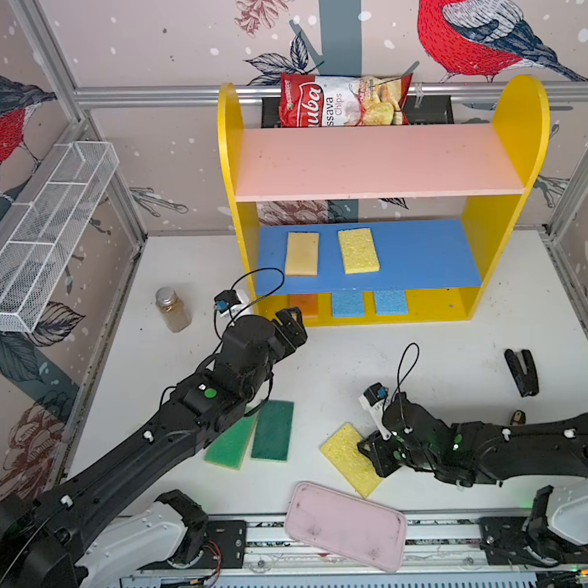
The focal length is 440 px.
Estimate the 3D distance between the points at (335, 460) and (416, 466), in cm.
17.3
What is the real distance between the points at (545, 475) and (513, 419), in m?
0.348
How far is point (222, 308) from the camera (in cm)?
70.5
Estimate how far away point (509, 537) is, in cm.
74.5
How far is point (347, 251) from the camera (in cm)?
98.2
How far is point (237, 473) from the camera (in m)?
0.825
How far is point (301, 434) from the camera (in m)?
0.874
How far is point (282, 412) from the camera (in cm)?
88.4
